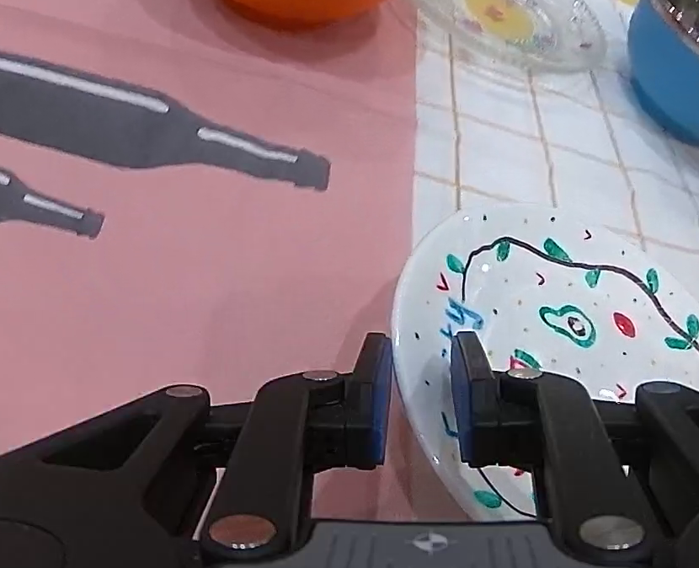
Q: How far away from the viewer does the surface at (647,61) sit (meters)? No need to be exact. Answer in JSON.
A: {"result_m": 0.32}
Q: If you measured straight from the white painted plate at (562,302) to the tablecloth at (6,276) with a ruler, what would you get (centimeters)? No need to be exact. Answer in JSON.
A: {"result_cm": 19}
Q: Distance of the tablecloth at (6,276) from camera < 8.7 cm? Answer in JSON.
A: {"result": false}
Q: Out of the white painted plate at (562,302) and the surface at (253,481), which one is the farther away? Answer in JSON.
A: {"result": "white painted plate at (562,302)"}
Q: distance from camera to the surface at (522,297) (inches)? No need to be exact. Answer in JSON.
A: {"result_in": 8}
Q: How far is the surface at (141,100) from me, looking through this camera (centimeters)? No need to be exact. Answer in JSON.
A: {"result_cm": 24}
